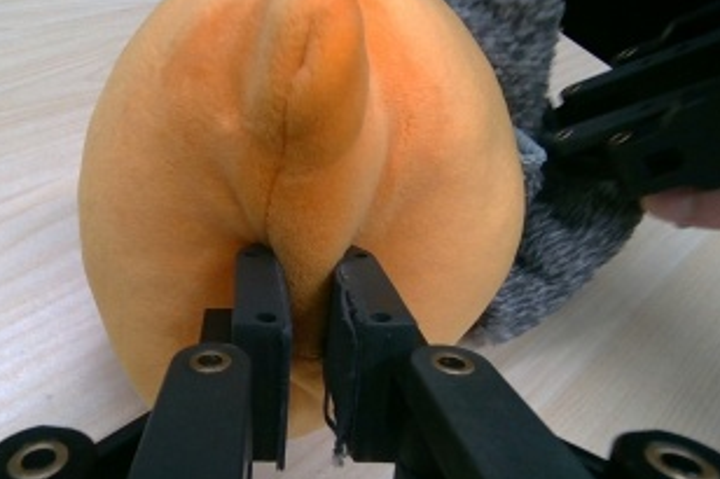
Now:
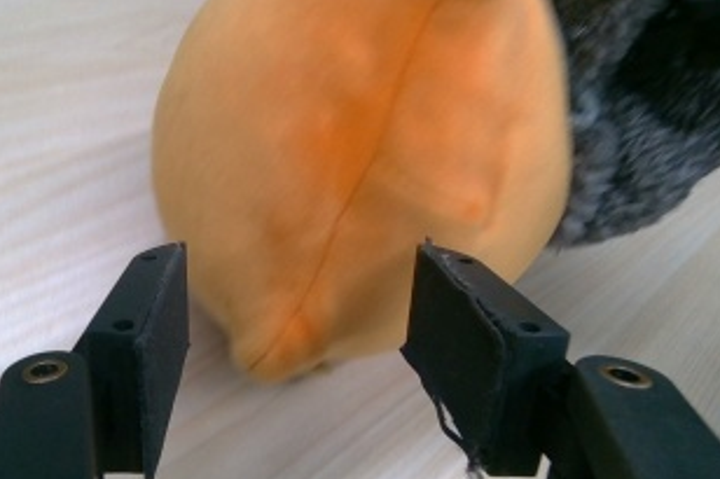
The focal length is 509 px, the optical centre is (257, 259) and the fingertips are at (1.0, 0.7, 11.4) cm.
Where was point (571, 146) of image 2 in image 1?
[521, 176]
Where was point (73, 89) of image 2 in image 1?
[42, 126]
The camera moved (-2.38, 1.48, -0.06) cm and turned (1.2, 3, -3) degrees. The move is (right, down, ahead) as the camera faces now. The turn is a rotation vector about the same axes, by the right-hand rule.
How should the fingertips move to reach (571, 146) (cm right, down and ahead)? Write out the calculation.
Match in image 1: (521, 176)
Lens distortion: small
With the camera's turn undone = (521, 176) rotated by (-1.2, -3, 3) degrees = (491, 202)
Shift in x = 491 - 571 = -80 px
Pixels from centre = 491 - 257 = 234 px
Depth = (focal length * move right - pixels from centre * move ahead) / shift = (509 * (-2.38) - 234 * (-0.06)) / (-80) = (-1211.42 - (-14.04)) / (-80) = -1197.38 / (-80) = 15.0 cm
Right of the camera: about 9.4 cm
Down from the camera: about -3.4 cm
Offset = (right, down, depth) - fingertips = (9.4, -3.4, 15.0) - (1.0, 0.7, 11.4) = (8.4, -4.1, 3.6) cm
If I closed now, would that point be between the fingertips? no
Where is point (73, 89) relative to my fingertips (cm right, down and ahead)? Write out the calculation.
Match in image 1: (42, 126)
Lens distortion: small
With the camera's turn undone = (42, 126) rotated by (-1.2, -3, 3) degrees = (18, 122)
Shift in x = 18 - 73 = -55 px
Pixels from centre = 18 - 257 = -239 px
Depth = (focal length * move right - pixels from centre * move ahead) / shift = (509 * (-2.38) - (-239) * (-0.06)) / (-55) = (-1211.42 - 14.34) / (-55) = -1225.76 / (-55) = 22.3 cm
Right of the camera = (x - centre x) * depth / focal length = (73 - 257) * 22.3 / 509 = -8.1 cm
Down from the camera = (y - centre y) * depth / focal length = (89 - 259) * 22.3 / 509 = -7.4 cm
Offset = (right, down, depth) - fingertips = (-8.1, -7.4, 22.3) - (1.0, 0.7, 11.4) = (-9.1, -8.1, 10.9) cm
If I closed now, would that point be between the fingertips? no
